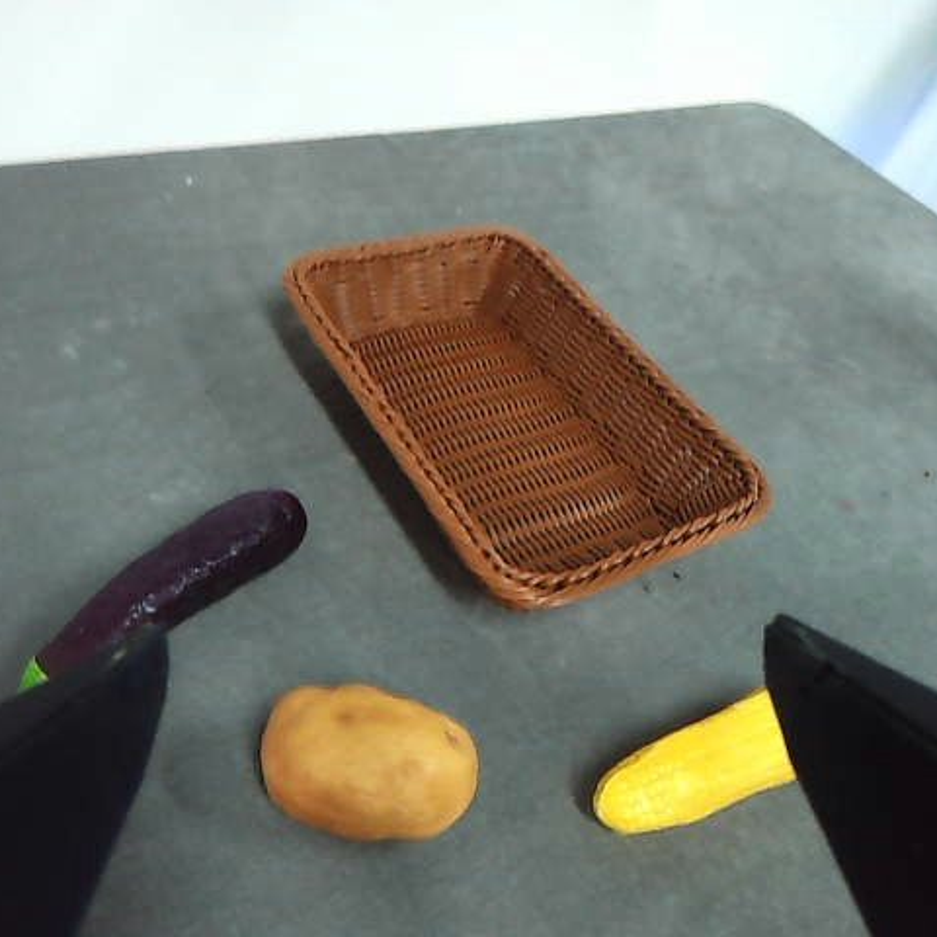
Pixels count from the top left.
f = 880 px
- If the photo were rotated 180 degrees, would the yellow corn cob @ [721, 760] be to the right or left of the eggplant @ [256, 528]?
- Left
- If this image were a map with north pointing up, which of the yellow corn cob @ [721, 760] or the eggplant @ [256, 528] would lie further north?
- The eggplant
- When the yellow corn cob @ [721, 760] and the eggplant @ [256, 528] are slid together sideways, which edge of the eggplant @ [256, 528] makes contact, right or left?
- Right
- Should a claim that the brown wicker basket @ [569, 469] takes up more space than the brown potato @ [366, 762] be corrected?
- No
